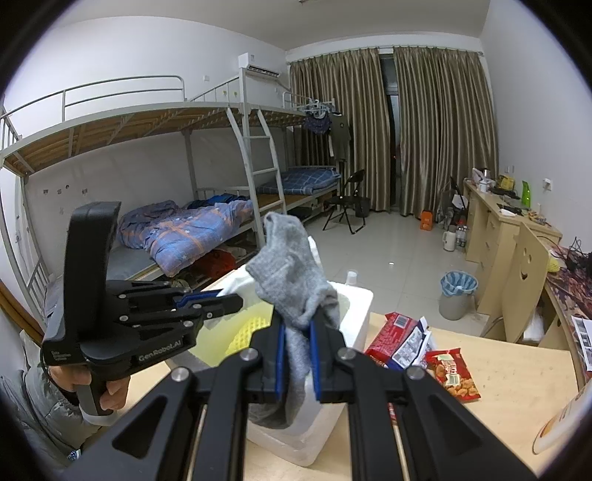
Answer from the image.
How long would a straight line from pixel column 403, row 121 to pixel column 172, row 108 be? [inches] Somewhere around 116.1 inches.
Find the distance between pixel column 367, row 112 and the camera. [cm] The depth is 284.3 centimetres.
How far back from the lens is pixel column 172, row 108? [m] About 1.125 metres.
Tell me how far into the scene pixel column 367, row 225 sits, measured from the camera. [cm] The depth is 293.0 centimetres.
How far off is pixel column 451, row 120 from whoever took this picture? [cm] It's 220.3 centimetres away.
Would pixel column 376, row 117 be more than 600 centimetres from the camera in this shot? No.
